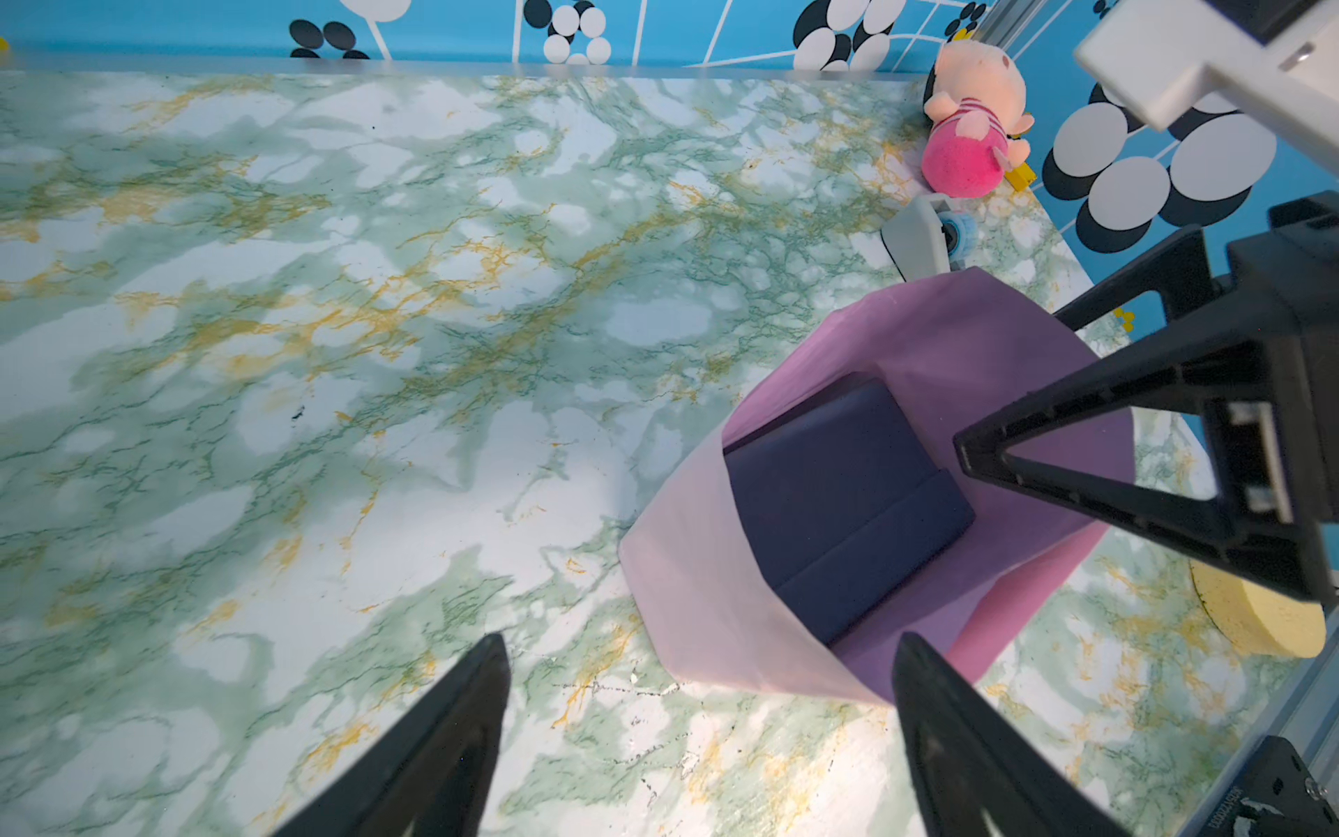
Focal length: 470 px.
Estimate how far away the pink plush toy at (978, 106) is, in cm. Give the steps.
True size ~ 16.0 cm
Edge pixels: (975, 197), (981, 43)
Size in the image = sqrt((981 - 975)**2 + (197 - 43)**2) = 154 px
Depth = focal length * true size / size in the image = 470 * 16.0 / 154 = 48.8 cm
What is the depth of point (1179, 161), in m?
0.521
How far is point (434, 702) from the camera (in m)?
0.072
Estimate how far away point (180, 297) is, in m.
0.270
